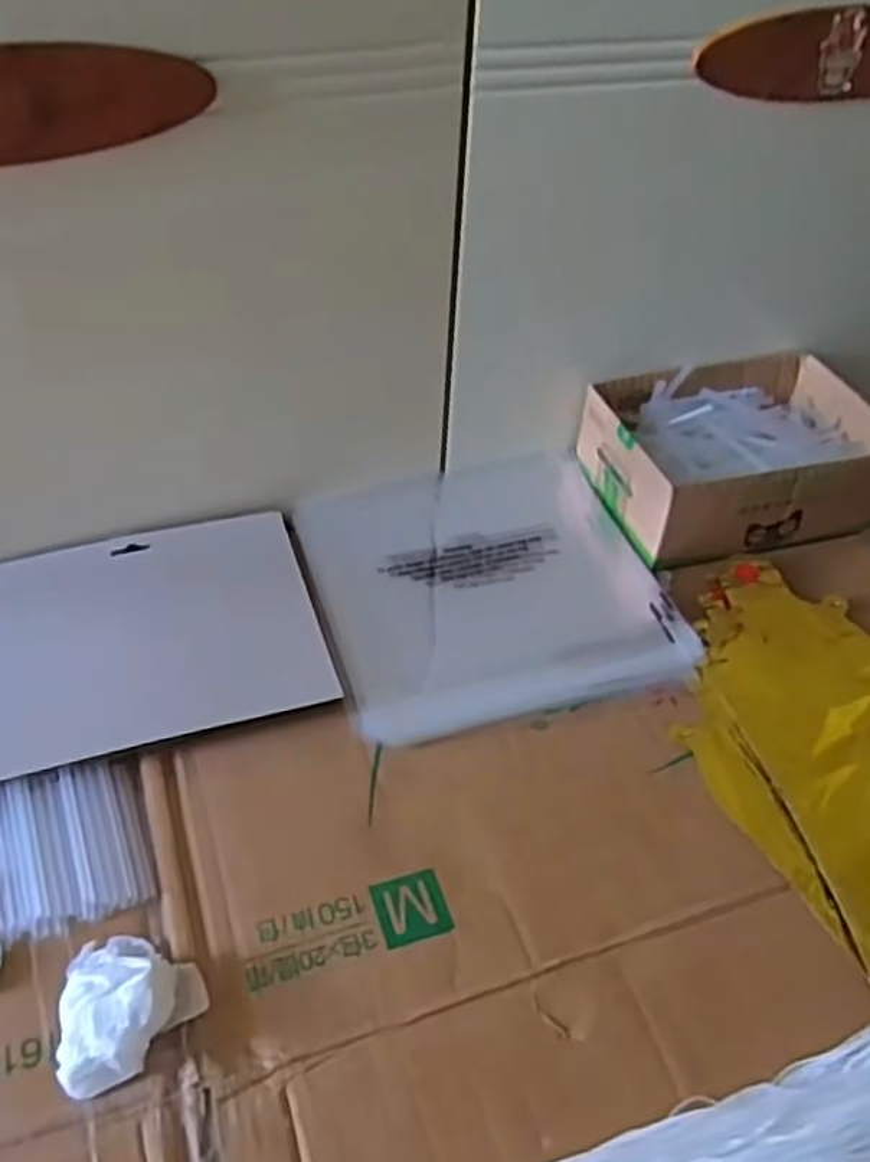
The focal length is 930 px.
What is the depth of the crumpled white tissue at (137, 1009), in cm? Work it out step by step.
Edge pixels: (112, 936), (111, 1090)
True size ~ 6.5 cm
Size in pixels = sqrt((112 - 111)**2 + (1090 - 936)**2) = 154 px
Distance from the camera = focal length * true size / size in pixels = 930 * 6.5 / 154 = 39.3 cm
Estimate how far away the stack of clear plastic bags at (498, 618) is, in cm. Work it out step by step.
Edge pixels: (331, 642), (647, 566)
True size ~ 21.2 cm
Size in pixels = sqrt((647 - 331)**2 + (642 - 566)**2) = 325 px
Distance from the camera = focal length * true size / size in pixels = 930 * 21.2 / 325 = 60.7 cm
